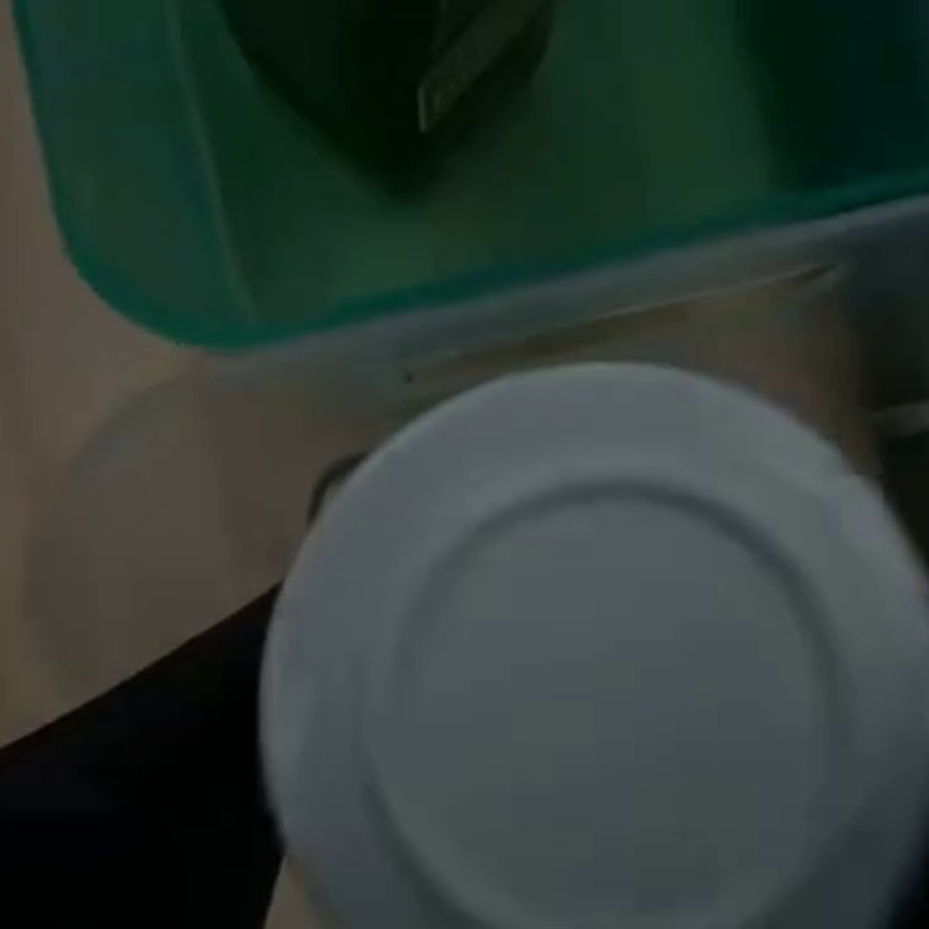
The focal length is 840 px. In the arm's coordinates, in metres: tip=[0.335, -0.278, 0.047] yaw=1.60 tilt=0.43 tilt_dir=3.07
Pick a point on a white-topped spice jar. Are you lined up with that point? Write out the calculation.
White-topped spice jar: at (605, 643)
Spot straight below the gripper: (555, 611)
Gap right in the picture ~ -0.003 m
Gap up in the picture ~ 0.003 m
Picture right, in the arm's axes = (cos(yaw), sin(yaw)) = (cos(1.60), sin(1.60)) = (-0.029, 1.000)
Picture up, in the arm's axes = (-sin(yaw), cos(yaw)) = (-1.000, -0.029)
Move = gap right * picture right + gap up * picture up = -0.003 * (-0.029, 1.000) + 0.003 * (-1.000, -0.029) = (-0.003, -0.003) m
Goal = tip + move = (0.335, -0.278) + (-0.003, -0.003) = (0.332, -0.281) m
Length of the move = sqrt((-0.003)**2 + (-0.003)**2) = 0.004 m
Lined up (within 0.02 m)? 0.004 < 0.02, so yes
